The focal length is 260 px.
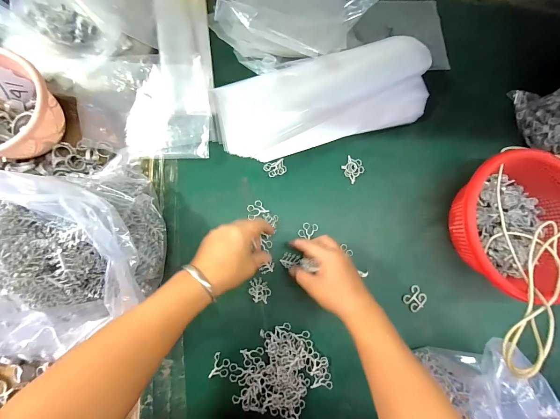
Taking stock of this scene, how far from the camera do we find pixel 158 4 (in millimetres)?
432

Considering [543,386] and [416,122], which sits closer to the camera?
[543,386]

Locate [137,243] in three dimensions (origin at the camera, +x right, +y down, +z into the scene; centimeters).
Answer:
(-18.7, 4.5, 34.4)

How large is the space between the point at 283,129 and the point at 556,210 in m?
0.522

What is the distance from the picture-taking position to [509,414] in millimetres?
319

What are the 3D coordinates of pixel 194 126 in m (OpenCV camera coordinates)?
(-0.134, -0.131, 0.409)

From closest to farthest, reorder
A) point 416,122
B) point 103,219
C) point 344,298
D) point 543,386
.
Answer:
point 103,219 < point 344,298 < point 543,386 < point 416,122

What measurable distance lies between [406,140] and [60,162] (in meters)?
0.575

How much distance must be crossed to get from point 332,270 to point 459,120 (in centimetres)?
38.5

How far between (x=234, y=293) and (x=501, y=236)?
0.443 metres

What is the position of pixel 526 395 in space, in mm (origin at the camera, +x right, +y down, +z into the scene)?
(287, 217, 304)

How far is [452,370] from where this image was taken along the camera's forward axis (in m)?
0.404

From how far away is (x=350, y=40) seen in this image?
0.481 m

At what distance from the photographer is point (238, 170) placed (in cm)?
43.0

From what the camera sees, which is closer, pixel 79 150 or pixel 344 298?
pixel 344 298

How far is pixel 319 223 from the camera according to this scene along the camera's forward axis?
438mm

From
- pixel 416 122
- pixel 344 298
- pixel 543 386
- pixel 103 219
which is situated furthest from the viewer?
pixel 416 122

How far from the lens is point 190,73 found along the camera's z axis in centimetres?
42.3

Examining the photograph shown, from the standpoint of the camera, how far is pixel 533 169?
0.494 metres

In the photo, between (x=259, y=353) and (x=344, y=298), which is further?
(x=259, y=353)

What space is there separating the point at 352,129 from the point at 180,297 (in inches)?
14.49

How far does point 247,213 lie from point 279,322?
0.178m

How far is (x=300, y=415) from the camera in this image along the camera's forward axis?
392mm
